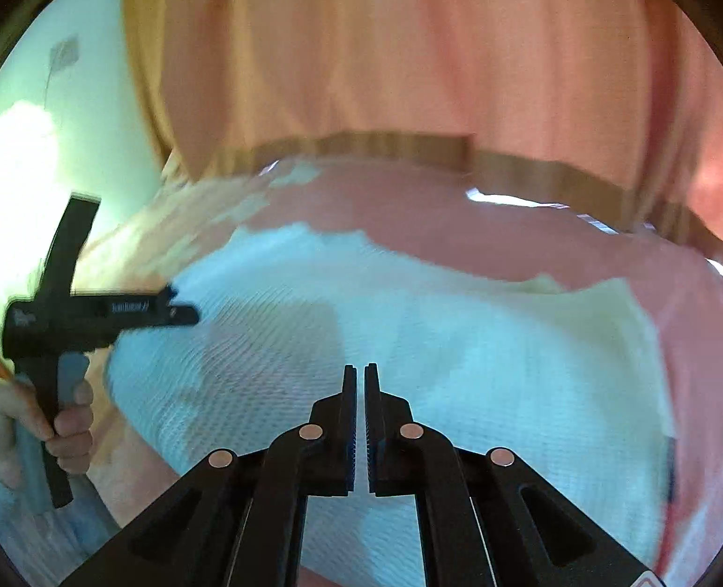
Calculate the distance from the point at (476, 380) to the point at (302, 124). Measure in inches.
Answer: 20.5 inches
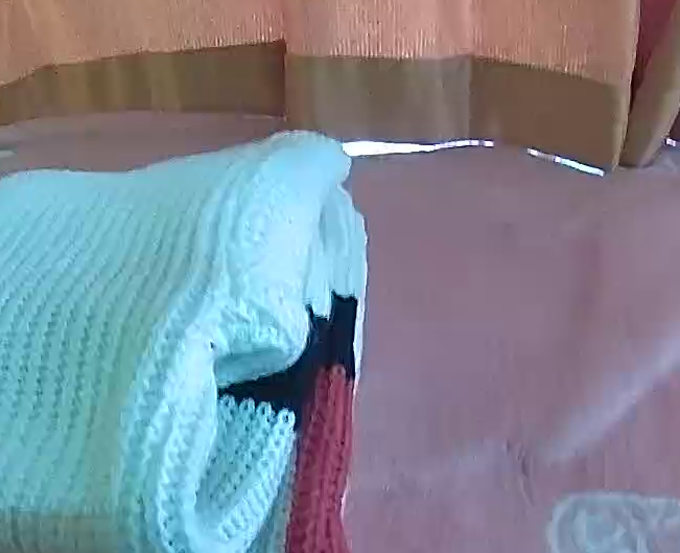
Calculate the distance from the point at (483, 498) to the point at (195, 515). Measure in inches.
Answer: 4.1 inches
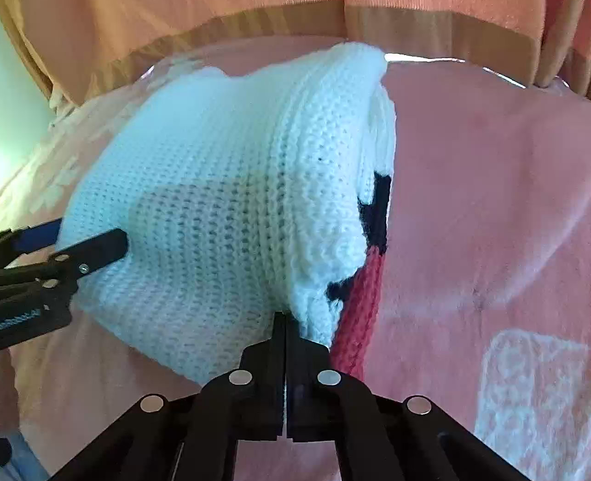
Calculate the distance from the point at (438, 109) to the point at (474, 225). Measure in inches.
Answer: 5.5 inches
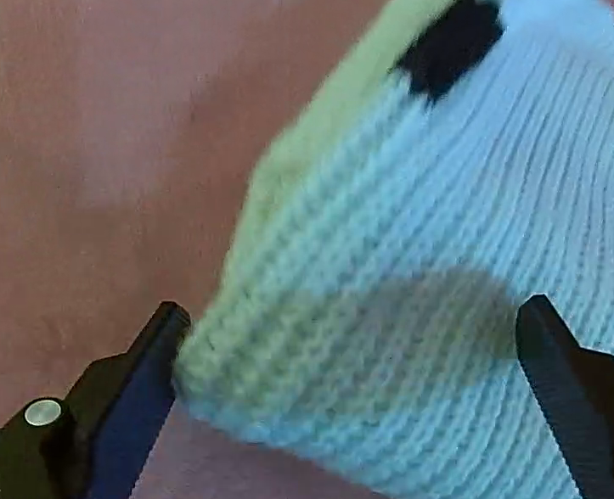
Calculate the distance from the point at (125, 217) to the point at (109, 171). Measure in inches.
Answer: 0.6 inches
